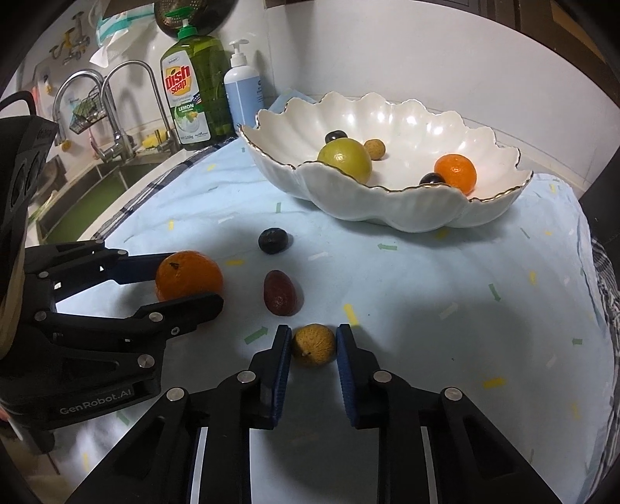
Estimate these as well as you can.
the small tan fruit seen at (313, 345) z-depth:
10.9 centimeters.
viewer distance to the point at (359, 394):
7.0 centimeters.
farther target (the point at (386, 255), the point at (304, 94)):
The point at (304, 94).
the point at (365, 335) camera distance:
12.8 centimeters.
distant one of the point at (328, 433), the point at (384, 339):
The point at (384, 339).
